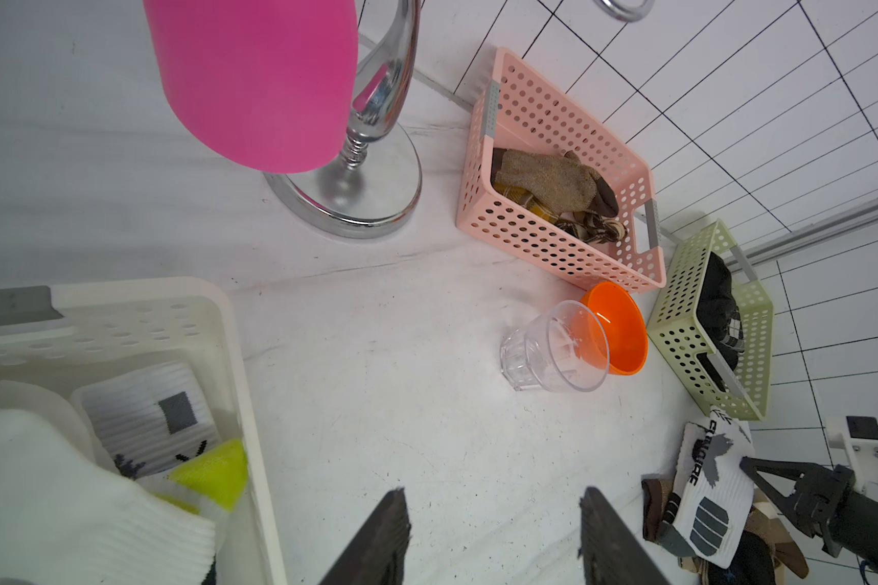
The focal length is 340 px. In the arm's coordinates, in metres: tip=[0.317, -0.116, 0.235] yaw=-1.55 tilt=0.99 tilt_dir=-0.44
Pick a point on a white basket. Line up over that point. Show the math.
White basket: at (129, 324)
Where the gripper would land: (320, 471)
Error right in the picture ≈ -0.116 m
Error up in the picture ≈ 0.069 m
Picture right, in the arm's axes = (cos(yaw), sin(yaw)) = (cos(-1.55), sin(-1.55)) = (0.021, -1.000)
Picture up, in the arm's axes = (-sin(yaw), cos(yaw)) = (1.000, 0.021)
Move = error right × picture right + error up × picture up = -0.116 × (0.021, -1.000) + 0.069 × (1.000, 0.021) = (0.067, 0.117) m
Target = tip + move = (0.317, -0.116) + (0.067, 0.117) = (0.384, 0.001) m
Distance to move = √(0.067² + 0.117²) = 0.135 m
Lined up already (within 0.02 m)? 0.135 ≥ 0.02, so no
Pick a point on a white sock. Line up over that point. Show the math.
White sock: at (145, 410)
Where the gripper would land: (320, 471)
Error right in the picture ≈ -0.104 m
Error up in the picture ≈ 0.034 m
Picture right, in the arm's axes = (cos(yaw), sin(yaw)) = (cos(-1.55), sin(-1.55)) = (0.021, -1.000)
Picture up, in the arm's axes = (-sin(yaw), cos(yaw)) = (1.000, 0.021)
Move = error right × picture right + error up × picture up = -0.104 × (0.021, -1.000) + 0.034 × (1.000, 0.021) = (0.032, 0.105) m
Target = tip + move = (0.317, -0.116) + (0.032, 0.105) = (0.349, -0.011) m
Distance to move = √(0.032² + 0.105²) = 0.110 m
Lined up already (within 0.02 m)? 0.110 ≥ 0.02, so no
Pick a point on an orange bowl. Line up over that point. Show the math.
Orange bowl: at (609, 301)
Where the gripper would land: (320, 471)
Error right in the picture ≈ 0.315 m
Error up in the picture ≈ 0.186 m
Picture right, in the arm's axes = (cos(yaw), sin(yaw)) = (cos(-1.55), sin(-1.55)) = (0.021, -1.000)
Picture up, in the arm's axes = (-sin(yaw), cos(yaw)) = (1.000, 0.021)
Move = error right × picture right + error up × picture up = 0.315 × (0.021, -1.000) + 0.186 × (1.000, 0.021) = (0.193, -0.311) m
Target = tip + move = (0.317, -0.116) + (0.193, -0.311) = (0.510, -0.427) m
Distance to move = √(0.193² + (-0.311)²) = 0.366 m
Lined up already (within 0.02 m)? 0.366 ≥ 0.02, so no
